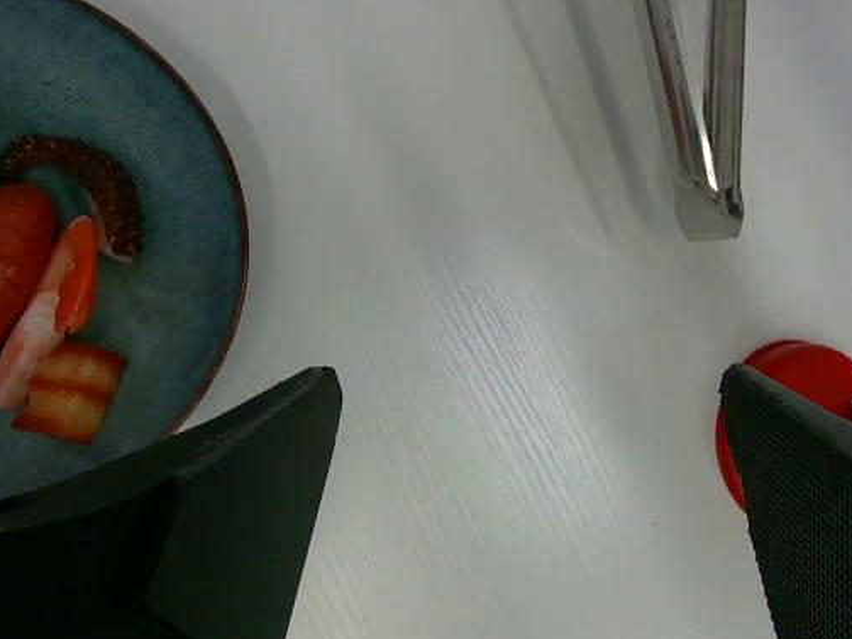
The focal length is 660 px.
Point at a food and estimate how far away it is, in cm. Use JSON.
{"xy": [77, 380], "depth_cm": 23.5}
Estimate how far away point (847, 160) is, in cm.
41.8
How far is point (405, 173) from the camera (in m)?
0.316
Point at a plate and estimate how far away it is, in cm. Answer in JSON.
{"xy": [58, 68], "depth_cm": 25.5}
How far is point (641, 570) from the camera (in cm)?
34.3
